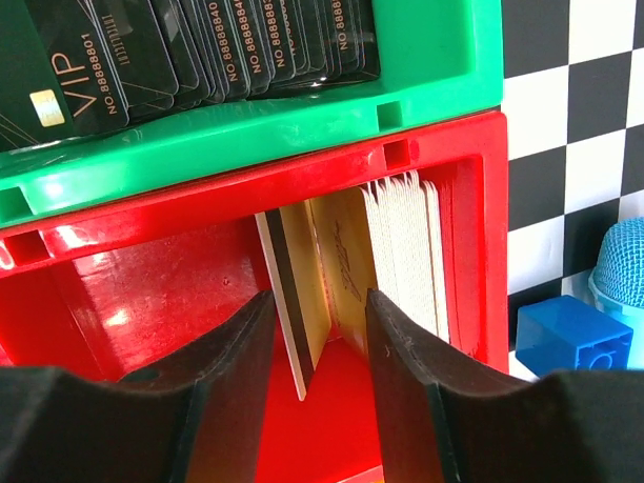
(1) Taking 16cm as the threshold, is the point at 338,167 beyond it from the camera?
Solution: nope
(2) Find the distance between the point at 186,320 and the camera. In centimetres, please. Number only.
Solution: 18.1
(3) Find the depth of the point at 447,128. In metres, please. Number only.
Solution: 0.107
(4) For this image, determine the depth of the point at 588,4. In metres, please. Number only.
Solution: 0.171
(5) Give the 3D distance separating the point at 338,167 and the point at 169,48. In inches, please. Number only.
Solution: 3.0
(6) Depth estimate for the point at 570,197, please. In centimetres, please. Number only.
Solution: 19.8
